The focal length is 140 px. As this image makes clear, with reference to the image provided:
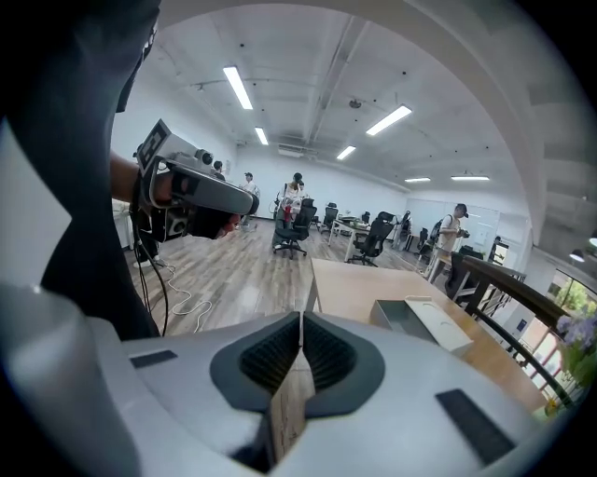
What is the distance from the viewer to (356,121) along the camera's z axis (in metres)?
2.90

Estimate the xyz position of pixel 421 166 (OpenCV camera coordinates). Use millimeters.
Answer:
(4586, -2873, 3983)

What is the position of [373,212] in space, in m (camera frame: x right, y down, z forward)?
(3.139, -1.244, 5.560)

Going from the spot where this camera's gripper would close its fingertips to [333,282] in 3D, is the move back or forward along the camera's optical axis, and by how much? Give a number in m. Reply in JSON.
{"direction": "forward", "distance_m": 0.502}

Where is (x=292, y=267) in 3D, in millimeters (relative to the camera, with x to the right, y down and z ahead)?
(-125, 436, 2346)

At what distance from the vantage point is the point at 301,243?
3732 mm

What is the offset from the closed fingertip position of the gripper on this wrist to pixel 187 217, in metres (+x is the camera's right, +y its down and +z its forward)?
(-0.157, -0.089, 0.068)

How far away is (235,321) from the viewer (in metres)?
1.12

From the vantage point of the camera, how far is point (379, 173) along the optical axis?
511.9cm

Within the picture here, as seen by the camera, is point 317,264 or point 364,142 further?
point 364,142

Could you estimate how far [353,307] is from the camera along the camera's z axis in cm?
46.0

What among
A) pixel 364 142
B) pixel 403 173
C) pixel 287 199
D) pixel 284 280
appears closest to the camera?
pixel 284 280

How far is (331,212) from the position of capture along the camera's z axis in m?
4.99

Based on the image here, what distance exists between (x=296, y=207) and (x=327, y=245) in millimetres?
1754

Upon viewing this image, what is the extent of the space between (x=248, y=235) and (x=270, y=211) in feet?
6.71

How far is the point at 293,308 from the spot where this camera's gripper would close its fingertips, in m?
1.50

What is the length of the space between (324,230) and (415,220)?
13.159ft

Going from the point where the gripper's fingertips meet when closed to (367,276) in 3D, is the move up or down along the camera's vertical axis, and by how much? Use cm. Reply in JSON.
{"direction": "down", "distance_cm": 13.4}

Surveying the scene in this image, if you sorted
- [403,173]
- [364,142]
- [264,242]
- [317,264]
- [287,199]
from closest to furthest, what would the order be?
1. [317,264]
2. [287,199]
3. [264,242]
4. [364,142]
5. [403,173]

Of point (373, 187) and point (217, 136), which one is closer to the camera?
point (217, 136)

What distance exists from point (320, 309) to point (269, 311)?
1.09 metres

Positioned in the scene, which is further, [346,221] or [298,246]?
[346,221]

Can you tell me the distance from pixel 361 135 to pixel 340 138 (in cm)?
74.3

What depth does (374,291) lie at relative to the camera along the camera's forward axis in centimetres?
58.5

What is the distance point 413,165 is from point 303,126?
434.6cm

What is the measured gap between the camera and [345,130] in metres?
3.46

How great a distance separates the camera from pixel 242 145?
4.73m
